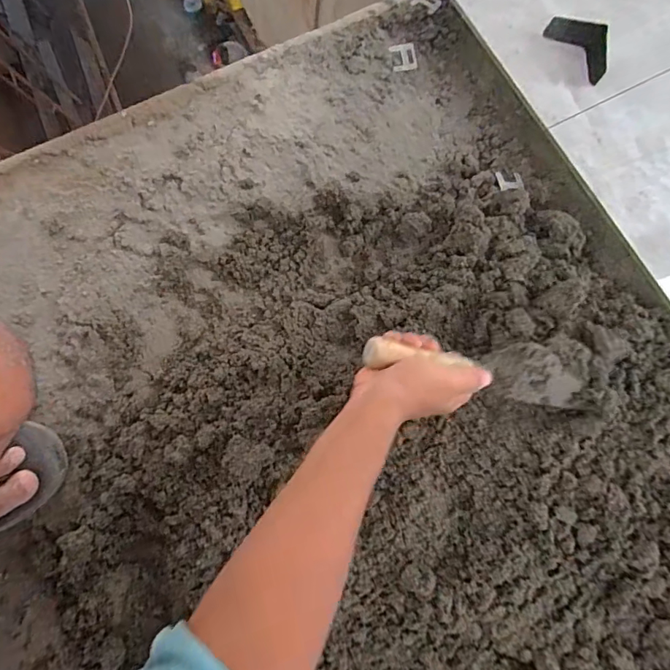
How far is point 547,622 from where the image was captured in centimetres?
52.0

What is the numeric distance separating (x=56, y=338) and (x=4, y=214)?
18.8 centimetres

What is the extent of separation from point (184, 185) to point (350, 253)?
244mm

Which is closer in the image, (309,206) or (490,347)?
(490,347)

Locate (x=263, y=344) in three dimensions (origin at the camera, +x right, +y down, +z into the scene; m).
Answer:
(-0.086, 0.010, 0.541)

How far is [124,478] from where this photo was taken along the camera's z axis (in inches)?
19.18

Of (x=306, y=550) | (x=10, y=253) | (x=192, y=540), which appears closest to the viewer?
(x=306, y=550)

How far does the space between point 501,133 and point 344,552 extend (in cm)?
57.8

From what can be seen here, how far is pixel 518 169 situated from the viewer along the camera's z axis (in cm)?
64.2

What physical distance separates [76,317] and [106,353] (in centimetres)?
6.1

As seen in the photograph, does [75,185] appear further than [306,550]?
Yes

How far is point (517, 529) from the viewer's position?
53.2 centimetres

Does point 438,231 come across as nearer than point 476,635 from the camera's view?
No

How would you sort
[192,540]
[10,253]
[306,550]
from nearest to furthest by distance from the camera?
[306,550]
[192,540]
[10,253]

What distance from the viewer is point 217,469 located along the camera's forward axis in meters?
0.499

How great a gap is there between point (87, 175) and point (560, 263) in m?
0.632

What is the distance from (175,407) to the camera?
51.6 centimetres

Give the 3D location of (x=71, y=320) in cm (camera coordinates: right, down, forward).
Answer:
(-32.8, -2.0, 54.9)

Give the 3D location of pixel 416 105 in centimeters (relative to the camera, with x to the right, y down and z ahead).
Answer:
(11.8, -33.6, 64.7)

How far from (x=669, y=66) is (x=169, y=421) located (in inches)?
31.77

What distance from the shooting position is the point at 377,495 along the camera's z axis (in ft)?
1.731

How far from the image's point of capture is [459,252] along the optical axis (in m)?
0.575

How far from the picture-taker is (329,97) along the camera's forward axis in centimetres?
63.9
